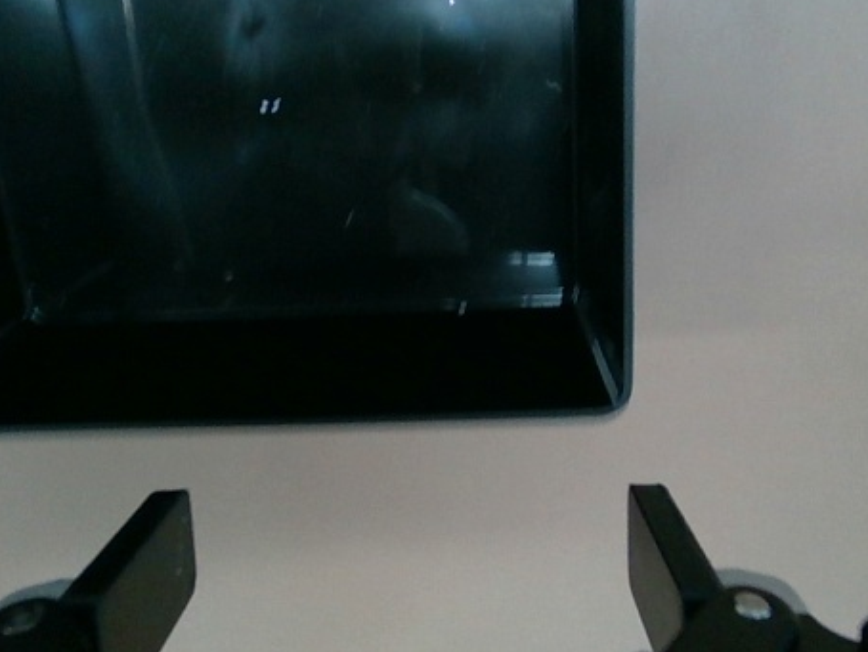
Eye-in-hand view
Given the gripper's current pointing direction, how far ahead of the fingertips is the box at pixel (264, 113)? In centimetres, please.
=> About 22.5 cm.
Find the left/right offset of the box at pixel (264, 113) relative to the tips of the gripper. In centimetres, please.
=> Left 8.6 cm.
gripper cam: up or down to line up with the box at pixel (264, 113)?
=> Up.
